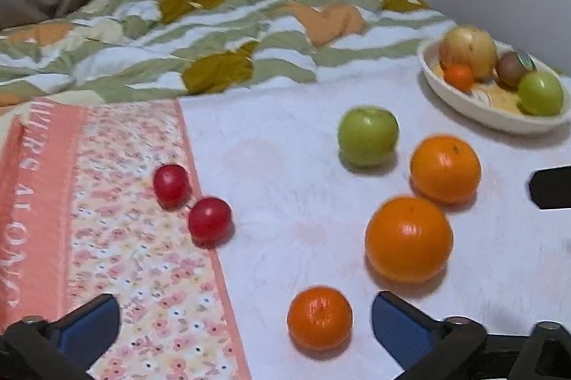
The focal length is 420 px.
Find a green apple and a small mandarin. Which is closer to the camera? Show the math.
Green apple: at (367, 136), depth ≈ 31.4 cm
Small mandarin: at (320, 318), depth ≈ 21.8 cm
Comparison: 21.8 < 31.4
Answer: small mandarin
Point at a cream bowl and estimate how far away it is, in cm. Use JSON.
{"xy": [460, 97], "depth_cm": 35.9}
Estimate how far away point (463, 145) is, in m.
0.293
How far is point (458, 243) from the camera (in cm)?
27.9
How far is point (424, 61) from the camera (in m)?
0.424
